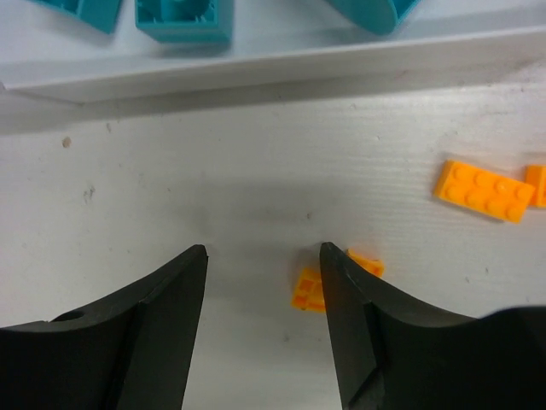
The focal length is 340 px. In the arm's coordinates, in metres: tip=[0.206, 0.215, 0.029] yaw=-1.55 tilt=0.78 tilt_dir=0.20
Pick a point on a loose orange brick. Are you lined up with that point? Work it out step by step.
Loose orange brick: at (307, 291)
Going straight down, the gripper lands at: (265, 248)
Error right in the image: about 0.019 m
Error up in the image: about -0.019 m
Image right, in the arm's axes = (cos(yaw), sin(yaw)) = (cos(-1.55), sin(-1.55)) = (0.021, -1.000)
Image up, in the arm's axes = (-sin(yaw), cos(yaw)) = (1.000, 0.021)
Move = error right * image right + error up * image up = 0.019 * (0.021, -1.000) + (-0.019) * (1.000, 0.021) = (-0.019, -0.019) m
New position = tip + move = (0.206, 0.215) + (-0.019, -0.019) = (0.187, 0.196) m
Length of the move = sqrt((-0.019)^2 + (-0.019)^2) = 0.027 m
Lined up (within 0.02 m)? 0.027 >= 0.02, so no
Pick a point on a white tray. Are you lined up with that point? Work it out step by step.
White tray: at (257, 72)
Going straight down, the gripper lands at: (265, 248)
Error right in the image: about 0.004 m
Error up in the image: about 0.070 m
Image right, in the arm's axes = (cos(yaw), sin(yaw)) = (cos(-1.55), sin(-1.55)) = (0.021, -1.000)
Image up, in the arm's axes = (-sin(yaw), cos(yaw)) = (1.000, 0.021)
Move = error right * image right + error up * image up = 0.004 * (0.021, -1.000) + 0.070 * (1.000, 0.021) = (0.070, -0.003) m
New position = tip + move = (0.206, 0.215) + (0.070, -0.003) = (0.276, 0.212) m
Length of the move = sqrt(0.070^2 + (-0.003)^2) = 0.070 m
Lined up (within 0.02 m)? 0.070 >= 0.02, so no
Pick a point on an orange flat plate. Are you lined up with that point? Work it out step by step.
Orange flat plate: at (482, 190)
Going straight down, the gripper lands at: (265, 248)
Error right in the image: about 0.087 m
Error up in the image: about 0.027 m
Image right, in the arm's axes = (cos(yaw), sin(yaw)) = (cos(-1.55), sin(-1.55)) = (0.021, -1.000)
Image up, in the arm's axes = (-sin(yaw), cos(yaw)) = (1.000, 0.021)
Move = error right * image right + error up * image up = 0.087 * (0.021, -1.000) + 0.027 * (1.000, 0.021) = (0.029, -0.086) m
New position = tip + move = (0.206, 0.215) + (0.029, -0.086) = (0.235, 0.129) m
Length of the move = sqrt(0.029^2 + (-0.086)^2) = 0.091 m
Lined up (within 0.02 m)? 0.091 >= 0.02, so no
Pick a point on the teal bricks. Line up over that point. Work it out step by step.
Teal bricks: at (183, 19)
Going straight down, the gripper lands at: (265, 248)
Error right in the image: about -0.025 m
Error up in the image: about 0.093 m
Image right, in the arm's axes = (cos(yaw), sin(yaw)) = (cos(-1.55), sin(-1.55)) = (0.021, -1.000)
Image up, in the arm's axes = (-sin(yaw), cos(yaw)) = (1.000, 0.021)
Move = error right * image right + error up * image up = -0.025 * (0.021, -1.000) + 0.093 * (1.000, 0.021) = (0.092, 0.027) m
New position = tip + move = (0.206, 0.215) + (0.092, 0.027) = (0.298, 0.242) m
Length of the move = sqrt(0.092^2 + 0.027^2) = 0.096 m
Already lined up (within 0.02 m)? 0.096 >= 0.02, so no
